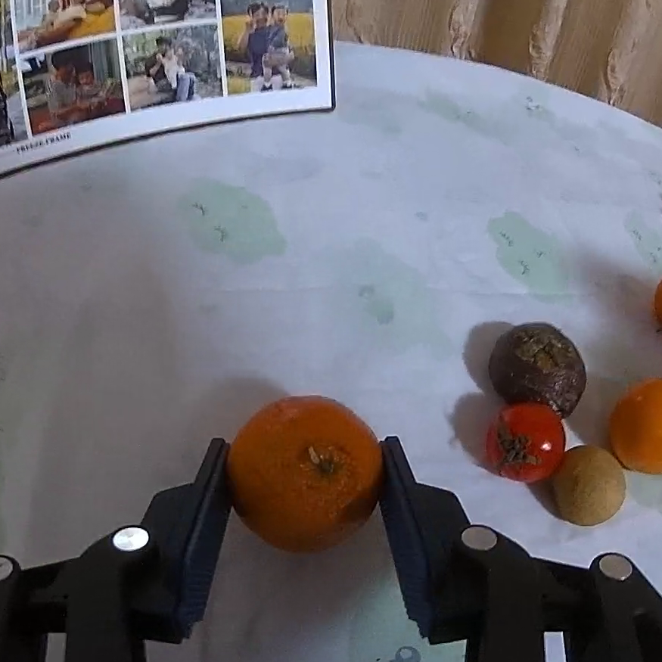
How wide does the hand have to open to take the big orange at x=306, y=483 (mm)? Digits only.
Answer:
37
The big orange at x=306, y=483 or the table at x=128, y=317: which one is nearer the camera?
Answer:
big orange
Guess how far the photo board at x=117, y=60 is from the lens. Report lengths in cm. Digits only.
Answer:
23
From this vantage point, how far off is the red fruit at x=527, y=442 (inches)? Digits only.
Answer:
5
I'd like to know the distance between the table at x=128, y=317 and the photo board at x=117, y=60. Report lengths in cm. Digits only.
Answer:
18
